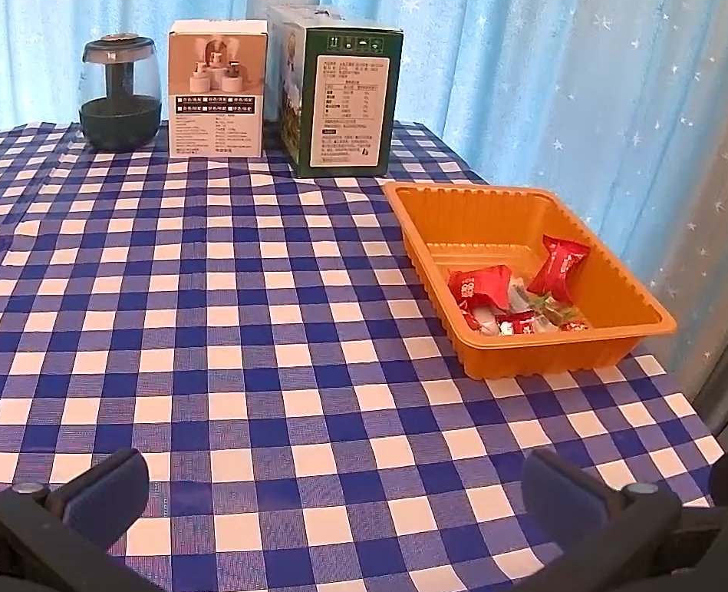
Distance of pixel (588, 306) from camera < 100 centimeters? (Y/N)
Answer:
Y
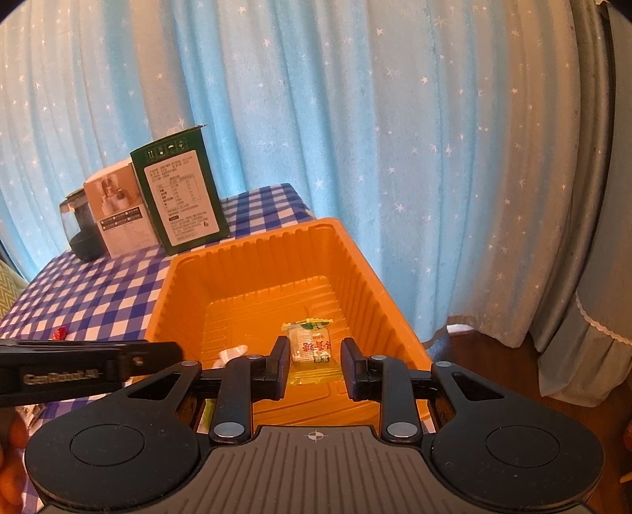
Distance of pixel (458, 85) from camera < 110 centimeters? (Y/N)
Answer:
Y
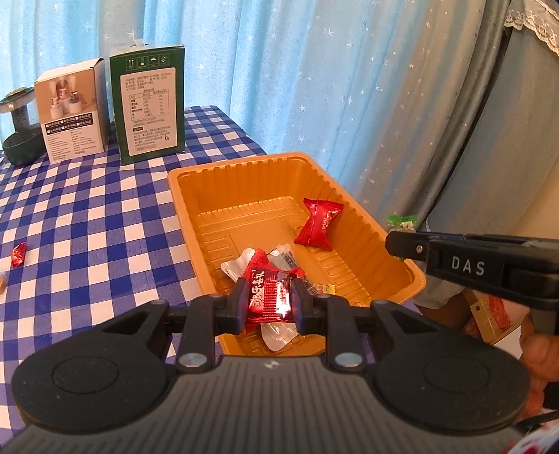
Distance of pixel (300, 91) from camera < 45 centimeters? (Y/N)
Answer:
N
